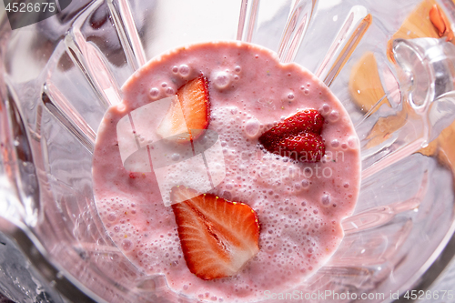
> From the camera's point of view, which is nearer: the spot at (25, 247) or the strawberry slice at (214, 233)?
spot at (25, 247)
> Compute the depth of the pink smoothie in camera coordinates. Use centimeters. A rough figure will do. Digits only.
18
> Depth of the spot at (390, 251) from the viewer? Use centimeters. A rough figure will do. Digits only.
17
